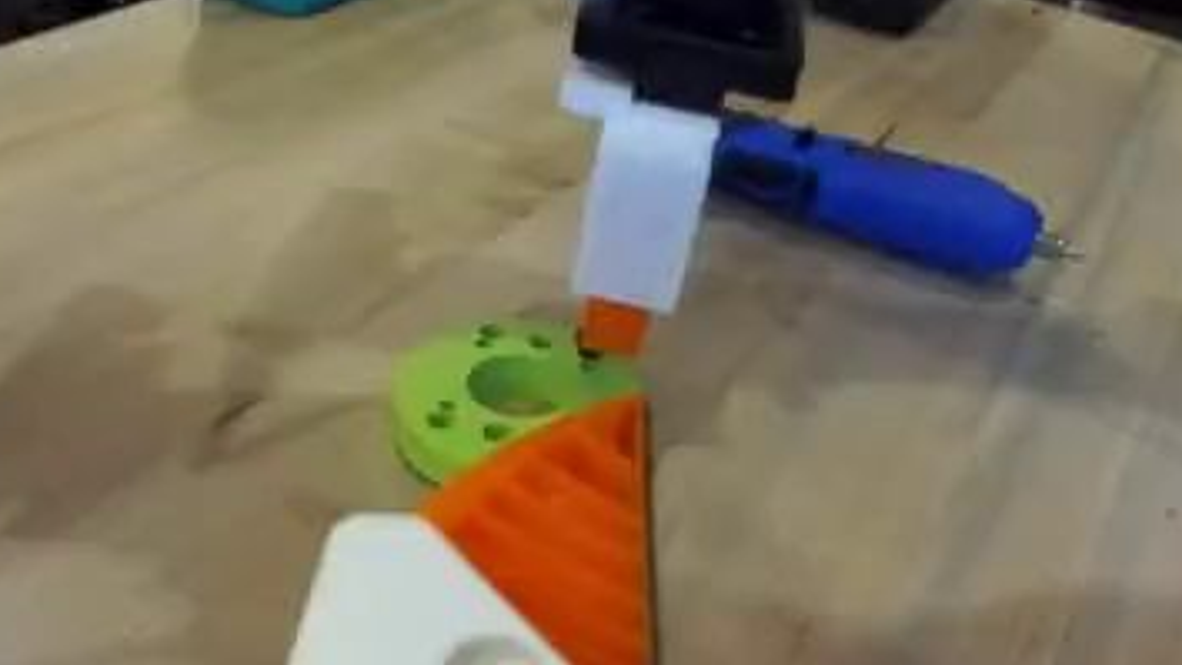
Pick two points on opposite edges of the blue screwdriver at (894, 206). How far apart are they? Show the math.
True size ≈ 4.6 cm
Edge pixels: (880, 250), (912, 155)
Size in the image = √((912 - 880)² + (250 - 155)²) = 100 px
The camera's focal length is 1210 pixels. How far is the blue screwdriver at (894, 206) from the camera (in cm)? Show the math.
Distance from the camera = focal length × true size / size in the image = 1210 × 4.6 / 100 = 55.7 cm
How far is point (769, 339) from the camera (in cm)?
50.7
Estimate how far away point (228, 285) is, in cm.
48.9
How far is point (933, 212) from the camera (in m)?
0.55
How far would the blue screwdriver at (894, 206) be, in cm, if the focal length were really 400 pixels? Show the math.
Distance from the camera = focal length × true size / size in the image = 400 × 4.6 / 100 = 18.4 cm
